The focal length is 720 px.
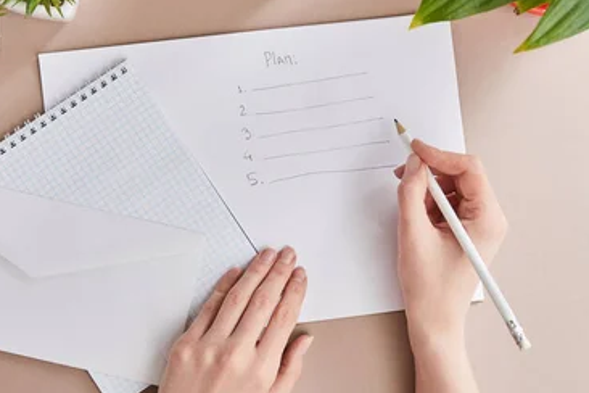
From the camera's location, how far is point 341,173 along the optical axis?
2.51 ft

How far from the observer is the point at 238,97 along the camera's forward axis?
0.75 m

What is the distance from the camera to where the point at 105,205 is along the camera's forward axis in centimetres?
74

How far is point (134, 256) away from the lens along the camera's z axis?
74 centimetres

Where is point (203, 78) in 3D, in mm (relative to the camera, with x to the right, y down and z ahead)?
(-96, -125, 747)

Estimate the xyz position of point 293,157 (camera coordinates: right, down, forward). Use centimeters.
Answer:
(0, -4, 76)

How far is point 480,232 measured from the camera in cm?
76

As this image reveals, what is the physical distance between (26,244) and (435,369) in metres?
0.44

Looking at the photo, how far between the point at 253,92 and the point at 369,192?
16 centimetres

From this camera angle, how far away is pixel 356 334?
0.77 metres

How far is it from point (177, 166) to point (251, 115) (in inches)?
3.8

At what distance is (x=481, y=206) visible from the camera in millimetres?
758

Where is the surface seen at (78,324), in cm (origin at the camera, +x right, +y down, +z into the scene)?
(-22, 13, 74)

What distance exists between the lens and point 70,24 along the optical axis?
0.73 meters

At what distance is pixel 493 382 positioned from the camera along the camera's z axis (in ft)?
2.63

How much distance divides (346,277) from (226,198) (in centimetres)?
15

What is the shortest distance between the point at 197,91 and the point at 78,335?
0.93 feet

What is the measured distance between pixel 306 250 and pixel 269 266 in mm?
45
